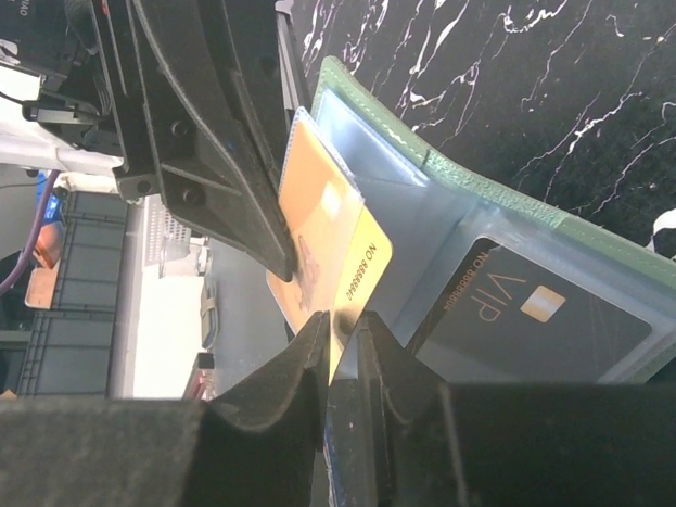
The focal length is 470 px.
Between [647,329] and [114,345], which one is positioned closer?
[647,329]

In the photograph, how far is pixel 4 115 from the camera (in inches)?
11.93

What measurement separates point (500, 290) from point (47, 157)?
42.7cm

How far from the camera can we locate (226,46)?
17.6 centimetres

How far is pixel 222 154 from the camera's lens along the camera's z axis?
6.62 inches

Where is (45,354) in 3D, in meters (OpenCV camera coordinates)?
(-1.358, 0.469, 2.193)

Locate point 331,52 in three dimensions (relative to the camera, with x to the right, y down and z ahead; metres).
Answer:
(-0.006, -0.200, 0.469)

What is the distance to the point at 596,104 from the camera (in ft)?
0.609

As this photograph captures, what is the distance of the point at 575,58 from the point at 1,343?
9.675 ft

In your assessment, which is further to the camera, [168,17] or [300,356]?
[168,17]

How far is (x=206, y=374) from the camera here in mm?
868

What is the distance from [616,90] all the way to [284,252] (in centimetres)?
14.1

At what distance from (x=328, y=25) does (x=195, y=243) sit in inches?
28.85

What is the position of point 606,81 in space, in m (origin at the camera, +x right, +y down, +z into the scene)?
(0.106, -0.068, 0.182)

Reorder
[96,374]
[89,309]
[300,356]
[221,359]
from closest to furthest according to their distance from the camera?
[300,356] → [221,359] → [96,374] → [89,309]

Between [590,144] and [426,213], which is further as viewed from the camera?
[590,144]

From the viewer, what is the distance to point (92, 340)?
2307 mm

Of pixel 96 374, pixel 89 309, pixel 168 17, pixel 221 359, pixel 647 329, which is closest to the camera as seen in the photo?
pixel 647 329

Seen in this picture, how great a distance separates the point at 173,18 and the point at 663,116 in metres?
0.175

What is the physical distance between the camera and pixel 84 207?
2703mm

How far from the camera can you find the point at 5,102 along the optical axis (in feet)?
0.992

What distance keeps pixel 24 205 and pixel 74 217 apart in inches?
70.19

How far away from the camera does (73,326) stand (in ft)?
7.587
